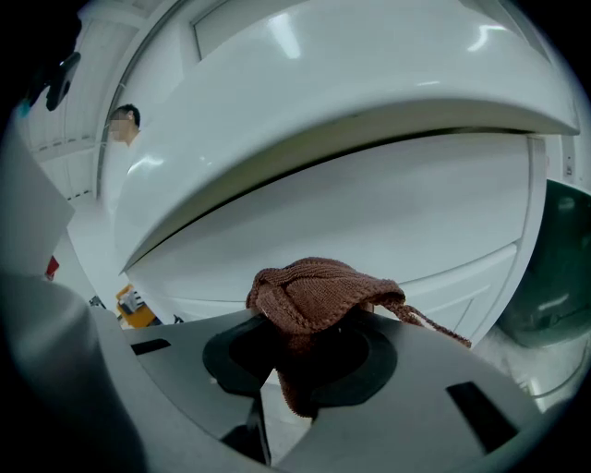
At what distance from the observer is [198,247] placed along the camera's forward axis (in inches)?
4.27

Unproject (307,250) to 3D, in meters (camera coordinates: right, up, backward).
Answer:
(0.006, -0.010, -0.086)

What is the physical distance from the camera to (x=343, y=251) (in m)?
0.081

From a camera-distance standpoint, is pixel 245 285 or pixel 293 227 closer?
pixel 293 227

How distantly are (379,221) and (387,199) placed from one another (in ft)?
0.041

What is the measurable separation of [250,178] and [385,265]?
9.3cm

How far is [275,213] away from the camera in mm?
80

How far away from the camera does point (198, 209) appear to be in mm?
77

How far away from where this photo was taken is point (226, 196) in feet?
0.243

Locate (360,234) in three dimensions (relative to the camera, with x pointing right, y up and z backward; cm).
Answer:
(3.5, 0.0, -7.4)

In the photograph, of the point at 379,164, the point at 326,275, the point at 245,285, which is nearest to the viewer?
the point at 379,164

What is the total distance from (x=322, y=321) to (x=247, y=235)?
0.232ft

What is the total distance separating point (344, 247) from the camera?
8.0cm

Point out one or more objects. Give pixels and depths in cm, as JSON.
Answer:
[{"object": "cloth", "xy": [319, 291], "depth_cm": 7.6}]

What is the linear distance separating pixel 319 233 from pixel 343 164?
38 mm

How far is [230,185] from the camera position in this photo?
63 millimetres

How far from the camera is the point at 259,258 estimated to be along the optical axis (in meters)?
0.097
